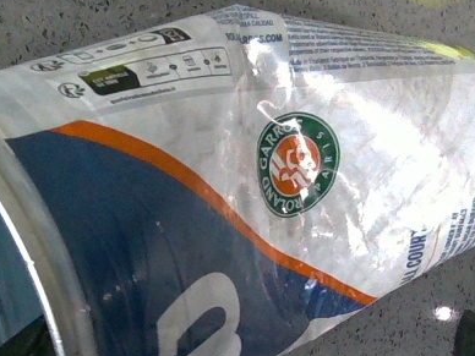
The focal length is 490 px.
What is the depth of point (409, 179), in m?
0.146
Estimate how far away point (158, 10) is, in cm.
17.0
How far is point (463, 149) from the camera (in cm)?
16.1
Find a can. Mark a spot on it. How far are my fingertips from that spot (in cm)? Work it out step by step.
Where the fingertips would meet: at (252, 331), depth: about 10.2 cm
Can: at (149, 190), depth: about 9.3 cm
Ahead = object depth - fingertip depth = 9.3 - 10.2 = -0.9 cm
Right of the fingertips: about -2.0 cm
Down from the fingertips: about -2.9 cm
Straight-line distance = sqrt(ahead^2 + right^2 + down^2) = sqrt((-0.9)^2 + (-2.0)^2 + (-2.9)^2) = 3.6 cm
